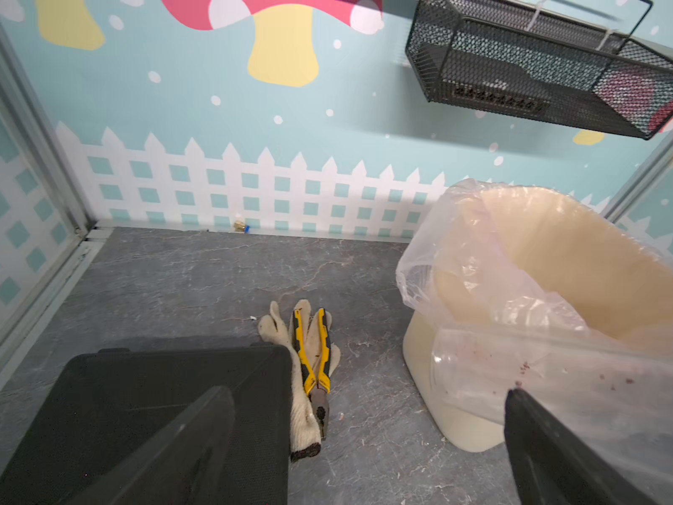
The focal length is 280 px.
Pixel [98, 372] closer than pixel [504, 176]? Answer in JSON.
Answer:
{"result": true}
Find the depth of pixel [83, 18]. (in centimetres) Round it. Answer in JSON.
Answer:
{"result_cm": 40}
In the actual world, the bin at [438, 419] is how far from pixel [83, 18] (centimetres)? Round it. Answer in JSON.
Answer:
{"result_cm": 68}
